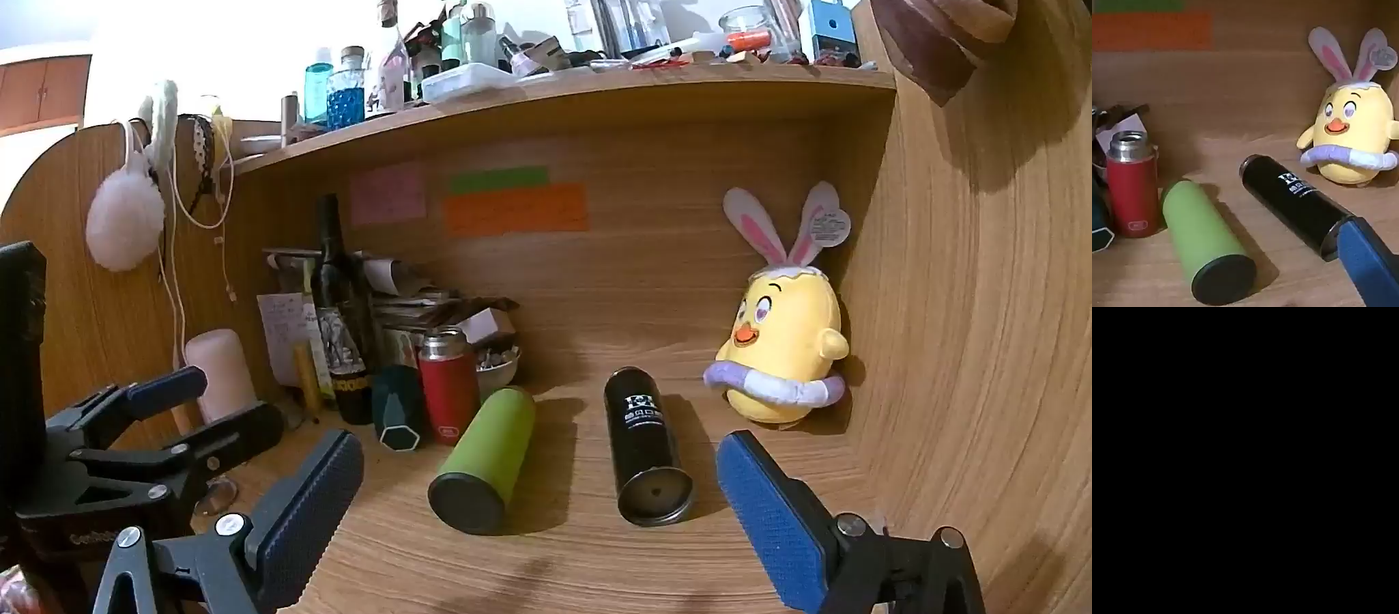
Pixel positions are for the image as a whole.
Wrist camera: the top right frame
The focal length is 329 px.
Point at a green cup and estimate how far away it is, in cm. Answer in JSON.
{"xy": [1208, 244], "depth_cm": 29.7}
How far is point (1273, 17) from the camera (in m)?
0.55
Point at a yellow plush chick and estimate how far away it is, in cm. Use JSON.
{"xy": [1355, 134], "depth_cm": 47.9}
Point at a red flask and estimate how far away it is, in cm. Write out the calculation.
Position in the image: (1132, 188)
Opposite edges: (1107, 184), (1157, 182)
Size in the image = √((1157 − 1107)² + (184 − 182)²) = 50 px
True size ≈ 6.0 cm
Depth = focal length × true size ÷ size in the image = 329 × 6.0 ÷ 50 = 39.5 cm
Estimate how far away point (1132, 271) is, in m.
0.34
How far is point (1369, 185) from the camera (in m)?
0.53
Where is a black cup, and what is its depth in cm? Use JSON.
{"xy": [1291, 204], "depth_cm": 39.3}
